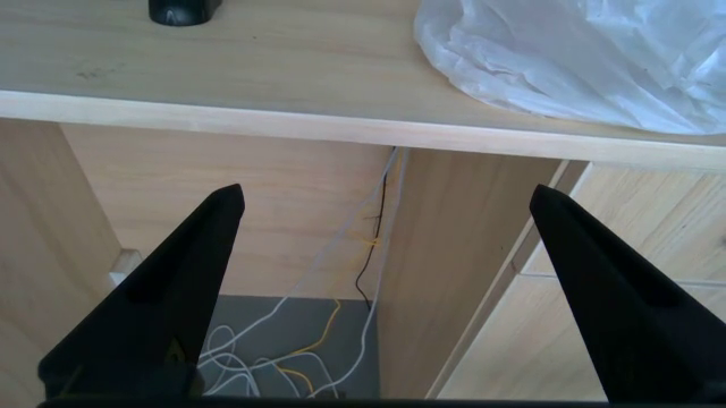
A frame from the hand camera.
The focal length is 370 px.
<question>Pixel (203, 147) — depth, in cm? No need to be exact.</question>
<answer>about 78 cm</answer>
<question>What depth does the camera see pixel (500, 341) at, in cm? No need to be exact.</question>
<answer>about 44 cm</answer>
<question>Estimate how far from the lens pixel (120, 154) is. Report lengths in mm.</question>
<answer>about 780 mm</answer>
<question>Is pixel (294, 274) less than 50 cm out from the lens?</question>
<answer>no</answer>
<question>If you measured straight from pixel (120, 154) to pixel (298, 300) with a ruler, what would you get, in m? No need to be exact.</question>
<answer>about 0.64 m</answer>
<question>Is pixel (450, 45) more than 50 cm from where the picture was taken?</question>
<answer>no</answer>
